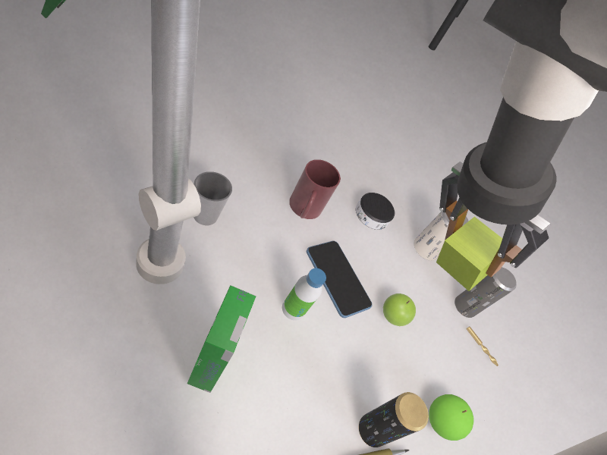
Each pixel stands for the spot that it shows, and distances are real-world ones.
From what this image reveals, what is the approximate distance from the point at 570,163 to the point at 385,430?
1.221 metres

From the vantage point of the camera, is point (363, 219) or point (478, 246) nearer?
point (478, 246)

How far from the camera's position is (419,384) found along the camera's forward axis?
81.4 centimetres

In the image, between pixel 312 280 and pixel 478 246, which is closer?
pixel 478 246

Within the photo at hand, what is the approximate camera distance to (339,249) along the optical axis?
924 mm

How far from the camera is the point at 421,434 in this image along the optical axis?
76.1cm

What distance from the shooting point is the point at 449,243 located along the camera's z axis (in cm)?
47.7

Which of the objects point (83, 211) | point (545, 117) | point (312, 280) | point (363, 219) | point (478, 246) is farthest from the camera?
point (363, 219)

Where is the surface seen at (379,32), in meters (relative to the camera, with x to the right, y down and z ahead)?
(0.266, -0.679, 1.550)

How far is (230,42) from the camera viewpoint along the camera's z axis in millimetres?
1228

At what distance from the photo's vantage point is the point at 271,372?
736mm

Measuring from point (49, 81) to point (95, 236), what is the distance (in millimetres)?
403

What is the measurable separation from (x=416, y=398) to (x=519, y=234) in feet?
1.083

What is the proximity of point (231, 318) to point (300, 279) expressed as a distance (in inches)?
7.58

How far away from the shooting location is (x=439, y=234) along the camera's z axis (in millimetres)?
933

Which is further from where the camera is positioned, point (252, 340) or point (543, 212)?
point (543, 212)

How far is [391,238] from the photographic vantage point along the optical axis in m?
1.002

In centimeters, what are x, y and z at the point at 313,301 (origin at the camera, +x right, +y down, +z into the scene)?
(1.7, 12.5, 75.1)

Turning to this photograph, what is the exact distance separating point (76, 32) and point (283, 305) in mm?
819

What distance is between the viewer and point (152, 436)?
0.628 m

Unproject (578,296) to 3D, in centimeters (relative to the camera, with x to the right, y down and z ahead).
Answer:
(68.1, 17.0, 110.1)

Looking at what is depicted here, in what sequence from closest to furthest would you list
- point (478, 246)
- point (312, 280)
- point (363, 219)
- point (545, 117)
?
point (545, 117) < point (478, 246) < point (312, 280) < point (363, 219)

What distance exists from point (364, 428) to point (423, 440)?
12.3cm
